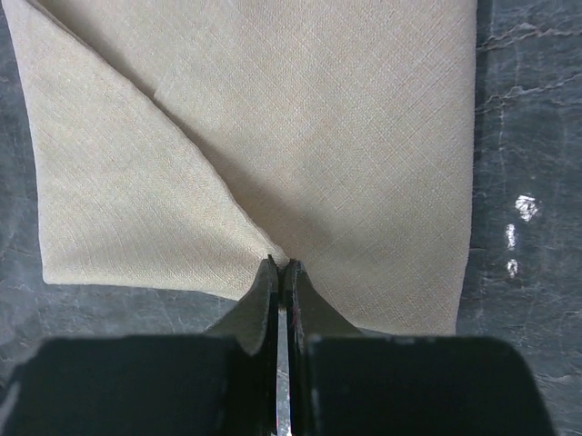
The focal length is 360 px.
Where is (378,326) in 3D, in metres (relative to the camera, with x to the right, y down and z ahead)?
(0.037, 0.045, 0.148)

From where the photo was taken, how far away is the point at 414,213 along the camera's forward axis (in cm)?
13.6

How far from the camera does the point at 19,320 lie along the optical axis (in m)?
0.322

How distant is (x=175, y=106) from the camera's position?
178mm

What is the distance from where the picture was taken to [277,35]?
0.489ft

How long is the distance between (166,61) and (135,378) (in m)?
0.181

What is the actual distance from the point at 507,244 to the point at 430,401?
119 mm

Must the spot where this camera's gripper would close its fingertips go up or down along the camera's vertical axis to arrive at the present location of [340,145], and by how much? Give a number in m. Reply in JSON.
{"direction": "up", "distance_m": 0.051}

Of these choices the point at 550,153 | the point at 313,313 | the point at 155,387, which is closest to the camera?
the point at 155,387

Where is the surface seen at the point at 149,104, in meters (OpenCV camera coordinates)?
(-0.072, -0.059, 0.183)

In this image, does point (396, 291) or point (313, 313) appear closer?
point (313, 313)

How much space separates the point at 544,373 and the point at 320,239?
3.83 inches

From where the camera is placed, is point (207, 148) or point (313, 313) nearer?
point (313, 313)

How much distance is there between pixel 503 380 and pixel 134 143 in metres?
0.194

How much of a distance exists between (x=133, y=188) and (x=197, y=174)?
44 mm

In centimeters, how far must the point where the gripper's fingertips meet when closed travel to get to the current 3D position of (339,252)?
2.4

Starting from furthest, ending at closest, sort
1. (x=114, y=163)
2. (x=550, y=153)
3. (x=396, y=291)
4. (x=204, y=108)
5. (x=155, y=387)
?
1. (x=114, y=163)
2. (x=204, y=108)
3. (x=396, y=291)
4. (x=550, y=153)
5. (x=155, y=387)

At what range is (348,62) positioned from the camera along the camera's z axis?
5.43 inches

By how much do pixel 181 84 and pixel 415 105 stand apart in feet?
0.370

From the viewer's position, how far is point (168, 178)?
0.592 ft

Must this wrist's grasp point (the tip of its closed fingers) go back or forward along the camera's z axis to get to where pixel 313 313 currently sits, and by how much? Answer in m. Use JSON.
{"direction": "back", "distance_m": 0.059}

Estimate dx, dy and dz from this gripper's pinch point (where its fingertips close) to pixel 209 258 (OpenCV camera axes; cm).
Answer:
(-3.6, -0.2, 2.2)

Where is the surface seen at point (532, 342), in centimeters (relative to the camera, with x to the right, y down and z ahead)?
(9.0, 4.6, 13.0)

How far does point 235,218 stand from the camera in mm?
164

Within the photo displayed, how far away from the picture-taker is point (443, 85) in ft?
0.409

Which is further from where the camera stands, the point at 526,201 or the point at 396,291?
the point at 396,291

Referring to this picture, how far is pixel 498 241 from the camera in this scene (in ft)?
0.424
